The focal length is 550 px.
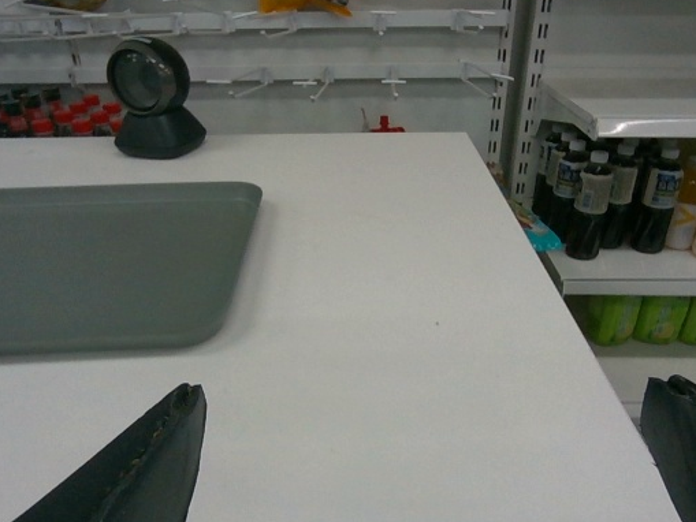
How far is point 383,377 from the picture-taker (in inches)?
13.01

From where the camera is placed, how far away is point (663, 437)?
0.092 meters

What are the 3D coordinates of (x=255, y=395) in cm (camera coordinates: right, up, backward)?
(-5.4, -7.8, -31.9)

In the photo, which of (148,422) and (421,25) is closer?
(148,422)

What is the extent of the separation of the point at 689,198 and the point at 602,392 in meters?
0.908

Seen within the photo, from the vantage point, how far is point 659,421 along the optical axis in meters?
0.093

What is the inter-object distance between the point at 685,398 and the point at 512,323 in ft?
0.967

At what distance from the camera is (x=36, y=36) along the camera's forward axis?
113.8 cm

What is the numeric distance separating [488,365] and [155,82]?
0.540 m

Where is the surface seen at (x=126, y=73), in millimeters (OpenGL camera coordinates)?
(-267, 227, -677)

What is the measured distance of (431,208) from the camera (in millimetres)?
550

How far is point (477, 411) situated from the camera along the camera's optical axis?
302 mm

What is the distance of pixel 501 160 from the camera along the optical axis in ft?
4.151

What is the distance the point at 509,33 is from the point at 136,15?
2.474ft

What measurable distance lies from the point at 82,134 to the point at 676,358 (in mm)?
1277

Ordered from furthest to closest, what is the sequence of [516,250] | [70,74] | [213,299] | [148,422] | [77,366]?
[70,74], [516,250], [213,299], [77,366], [148,422]

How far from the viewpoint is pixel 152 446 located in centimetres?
8.0

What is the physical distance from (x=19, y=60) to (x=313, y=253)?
3.458 ft

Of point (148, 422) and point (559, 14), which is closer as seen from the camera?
point (148, 422)

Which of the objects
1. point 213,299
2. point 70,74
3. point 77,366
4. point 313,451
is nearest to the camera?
point 313,451

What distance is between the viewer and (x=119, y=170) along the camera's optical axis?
2.186 feet

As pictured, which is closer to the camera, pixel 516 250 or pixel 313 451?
pixel 313 451

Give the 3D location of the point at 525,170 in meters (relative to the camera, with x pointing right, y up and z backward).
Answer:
(0.411, 0.211, -1.254)
